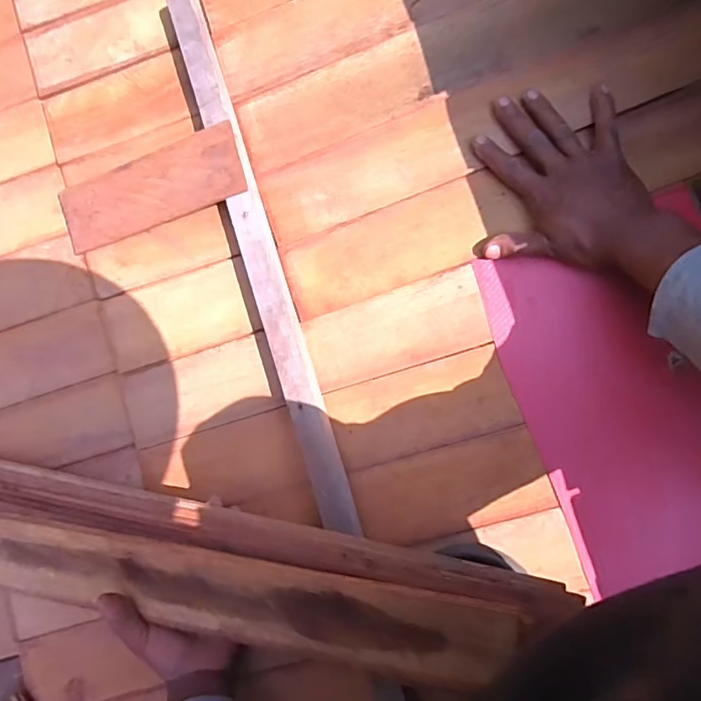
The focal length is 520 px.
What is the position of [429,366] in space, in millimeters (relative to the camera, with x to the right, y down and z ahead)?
(79, 16, 521)

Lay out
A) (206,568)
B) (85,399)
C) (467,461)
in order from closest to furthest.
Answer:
(206,568) → (467,461) → (85,399)

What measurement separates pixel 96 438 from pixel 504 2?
2.032 feet

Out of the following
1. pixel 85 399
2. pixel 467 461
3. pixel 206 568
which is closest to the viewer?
pixel 206 568

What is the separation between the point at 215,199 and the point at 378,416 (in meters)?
0.276

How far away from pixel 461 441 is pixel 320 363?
0.526ft

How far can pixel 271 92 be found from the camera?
1.807 ft

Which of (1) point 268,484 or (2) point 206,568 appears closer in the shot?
(2) point 206,568

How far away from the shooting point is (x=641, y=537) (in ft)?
1.610

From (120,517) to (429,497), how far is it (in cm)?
29.8

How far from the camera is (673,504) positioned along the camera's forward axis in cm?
47.9

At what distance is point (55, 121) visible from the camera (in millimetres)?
599

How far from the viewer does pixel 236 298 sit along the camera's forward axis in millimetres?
555

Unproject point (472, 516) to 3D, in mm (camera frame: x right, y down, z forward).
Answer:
(119, 162, 507)

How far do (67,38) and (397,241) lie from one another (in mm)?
453

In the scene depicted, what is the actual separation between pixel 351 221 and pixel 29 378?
1.299 feet

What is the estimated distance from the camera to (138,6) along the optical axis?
23.15 inches

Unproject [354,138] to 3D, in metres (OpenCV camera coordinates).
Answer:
(0.004, -0.219, 0.537)

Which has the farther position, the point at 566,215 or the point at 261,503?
the point at 261,503

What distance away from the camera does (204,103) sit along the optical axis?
547 mm

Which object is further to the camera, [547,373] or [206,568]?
[547,373]

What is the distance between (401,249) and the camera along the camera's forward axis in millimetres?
528

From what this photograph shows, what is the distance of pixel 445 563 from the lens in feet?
1.472
